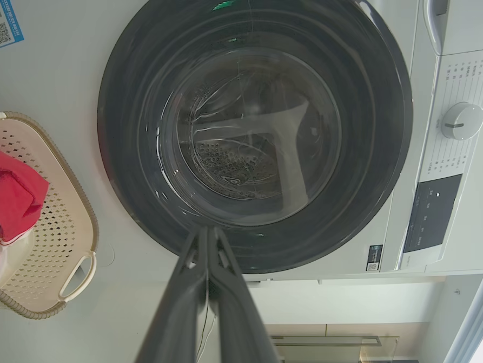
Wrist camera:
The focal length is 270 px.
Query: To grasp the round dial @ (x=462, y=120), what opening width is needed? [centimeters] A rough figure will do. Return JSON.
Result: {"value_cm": 5}
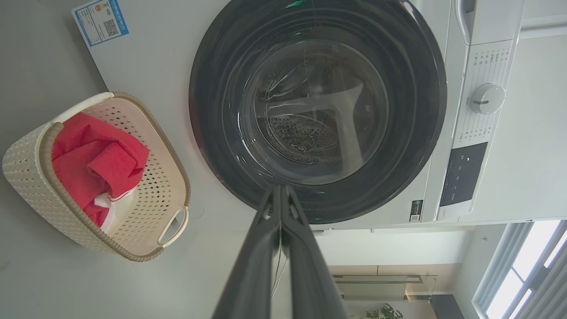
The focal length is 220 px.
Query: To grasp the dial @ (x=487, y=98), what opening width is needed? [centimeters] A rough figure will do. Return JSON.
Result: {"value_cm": 5}
